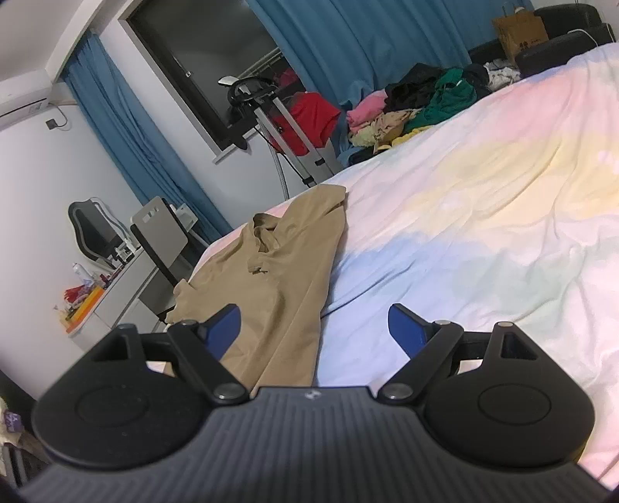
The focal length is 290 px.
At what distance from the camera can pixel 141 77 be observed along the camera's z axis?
1.563m

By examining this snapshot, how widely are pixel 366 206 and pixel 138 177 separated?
2.008 metres

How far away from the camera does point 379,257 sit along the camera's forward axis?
15.53 inches

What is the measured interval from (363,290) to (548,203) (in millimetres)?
265

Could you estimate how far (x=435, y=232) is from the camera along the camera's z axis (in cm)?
36.2

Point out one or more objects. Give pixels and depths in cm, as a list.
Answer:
- bench [112, 294]: 111.8 cm
- bed [483, 201]: 34.3 cm
- blue curtain [367, 42]: 129.5 cm
- tan shirt [286, 279]: 44.7 cm

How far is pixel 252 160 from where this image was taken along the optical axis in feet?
5.981

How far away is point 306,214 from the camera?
552 millimetres

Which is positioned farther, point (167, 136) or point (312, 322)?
point (167, 136)

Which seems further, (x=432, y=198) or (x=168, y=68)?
(x=168, y=68)

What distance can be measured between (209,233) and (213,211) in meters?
0.166

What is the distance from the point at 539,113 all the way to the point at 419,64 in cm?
119.0

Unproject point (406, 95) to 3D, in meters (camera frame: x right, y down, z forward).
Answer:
(0.423, -0.670, 1.166)

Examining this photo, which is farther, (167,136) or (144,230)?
(167,136)

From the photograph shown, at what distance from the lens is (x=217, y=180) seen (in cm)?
193.0

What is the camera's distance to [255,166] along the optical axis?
1840mm

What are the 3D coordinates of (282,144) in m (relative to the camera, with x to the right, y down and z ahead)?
(-0.135, -0.403, 1.162)

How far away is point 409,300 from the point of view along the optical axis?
306 millimetres
